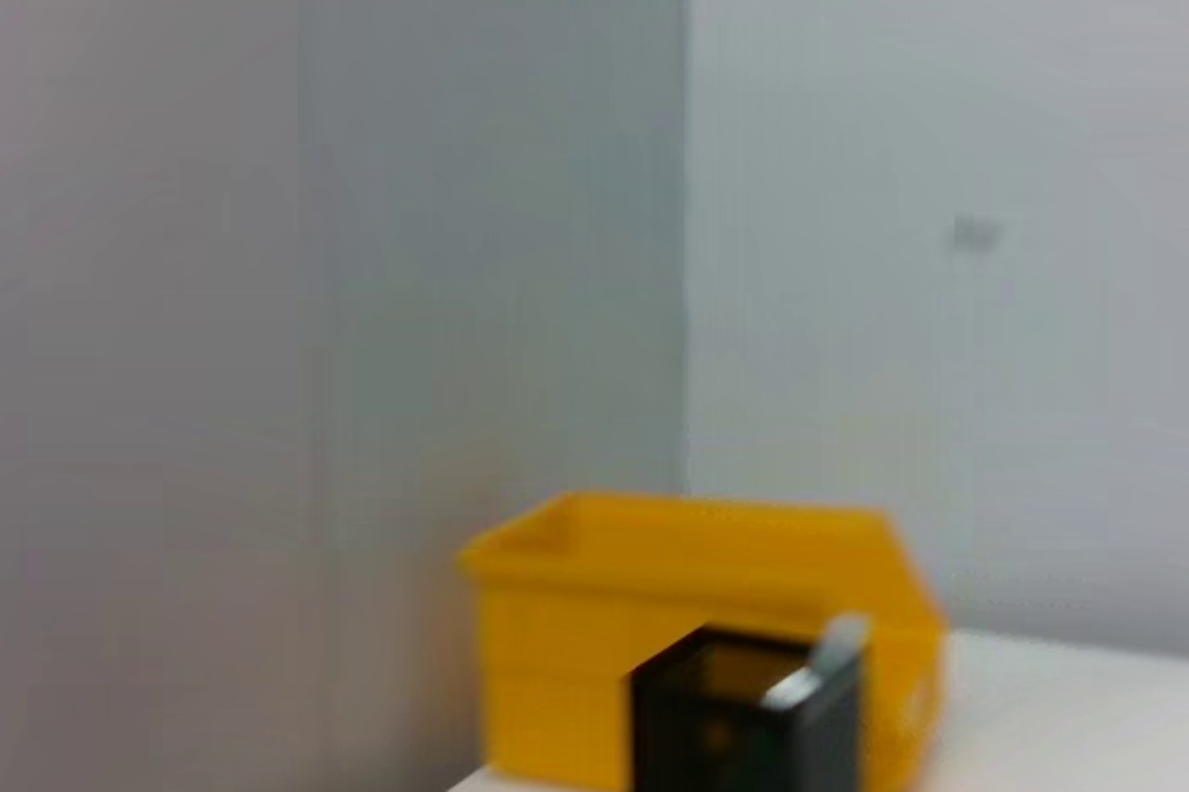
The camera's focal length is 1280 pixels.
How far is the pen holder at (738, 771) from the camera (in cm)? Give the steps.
True size ~ 8.8 cm
Opposite edges: (632, 751), (860, 751)
Apparent size = 860 - 632 = 228 px
Depth = focal length * true size / apparent size = 1280 * 8.8 / 228 = 49.4 cm
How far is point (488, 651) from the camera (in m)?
0.641
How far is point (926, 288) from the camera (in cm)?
88.0
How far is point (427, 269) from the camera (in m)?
0.669
